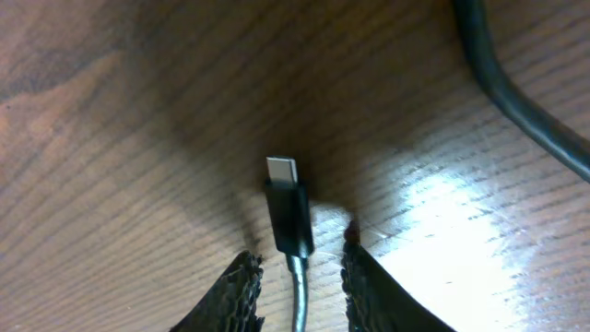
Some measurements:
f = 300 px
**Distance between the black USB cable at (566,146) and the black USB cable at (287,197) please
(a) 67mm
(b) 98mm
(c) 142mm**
a

